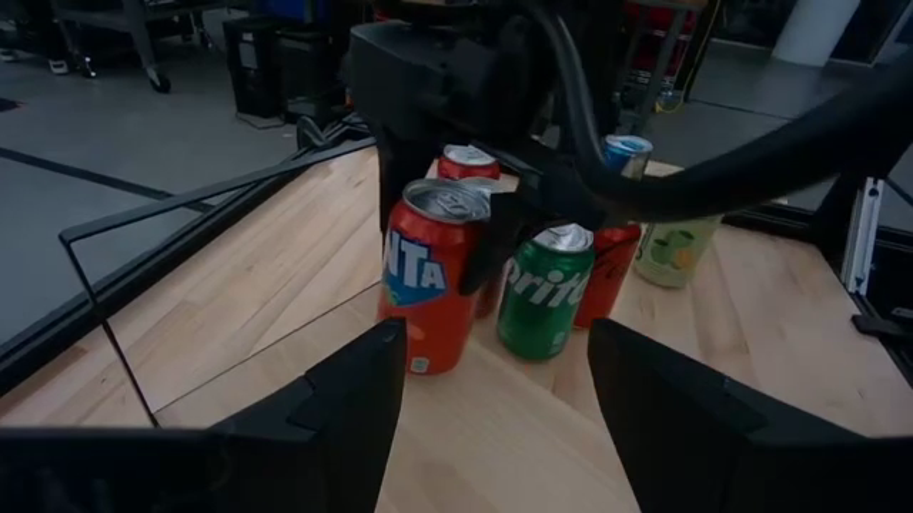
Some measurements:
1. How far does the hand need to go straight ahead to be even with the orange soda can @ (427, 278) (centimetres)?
Looks like 15.9 centimetres.
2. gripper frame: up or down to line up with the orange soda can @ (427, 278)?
Go down.
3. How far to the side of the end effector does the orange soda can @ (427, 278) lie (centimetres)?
3.0 centimetres to the left, roughly.
